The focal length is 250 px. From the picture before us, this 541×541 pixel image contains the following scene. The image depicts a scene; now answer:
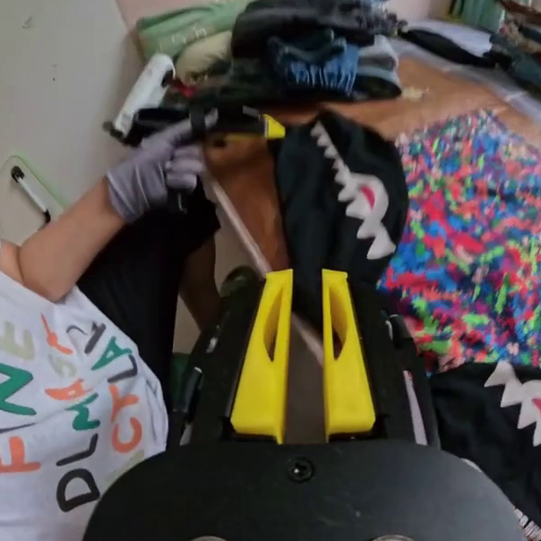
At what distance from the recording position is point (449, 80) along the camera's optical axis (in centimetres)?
42.6

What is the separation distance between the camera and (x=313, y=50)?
34.6 cm

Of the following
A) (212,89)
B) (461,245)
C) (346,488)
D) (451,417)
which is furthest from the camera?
(212,89)

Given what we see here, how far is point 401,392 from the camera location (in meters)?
0.06

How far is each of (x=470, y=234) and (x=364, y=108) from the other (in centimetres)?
31.6

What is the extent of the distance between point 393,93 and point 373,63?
0.08m

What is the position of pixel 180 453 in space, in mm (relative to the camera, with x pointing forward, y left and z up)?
(49, 23, -42)

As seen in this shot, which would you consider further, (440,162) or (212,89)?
(212,89)

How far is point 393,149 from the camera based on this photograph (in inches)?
12.59

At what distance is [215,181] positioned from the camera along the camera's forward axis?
1.261 ft

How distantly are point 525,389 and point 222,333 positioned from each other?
0.30 meters

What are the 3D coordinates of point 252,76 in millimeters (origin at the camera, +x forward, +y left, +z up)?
(413, 52, 373)

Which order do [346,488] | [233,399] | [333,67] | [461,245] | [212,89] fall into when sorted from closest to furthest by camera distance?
[346,488], [233,399], [461,245], [333,67], [212,89]

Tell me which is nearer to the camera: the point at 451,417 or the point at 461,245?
the point at 451,417

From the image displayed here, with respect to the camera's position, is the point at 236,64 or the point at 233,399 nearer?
the point at 233,399

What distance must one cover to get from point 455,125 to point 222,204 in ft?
1.45

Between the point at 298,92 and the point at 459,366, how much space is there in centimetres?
46.7

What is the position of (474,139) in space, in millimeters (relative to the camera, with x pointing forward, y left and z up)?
(319, -351, 244)

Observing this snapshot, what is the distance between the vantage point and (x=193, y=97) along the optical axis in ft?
1.58

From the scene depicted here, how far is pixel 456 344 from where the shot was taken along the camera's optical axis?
0.20 m

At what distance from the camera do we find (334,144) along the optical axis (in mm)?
347

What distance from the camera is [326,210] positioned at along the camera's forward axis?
0.991 ft

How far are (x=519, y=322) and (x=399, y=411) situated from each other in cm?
27.5
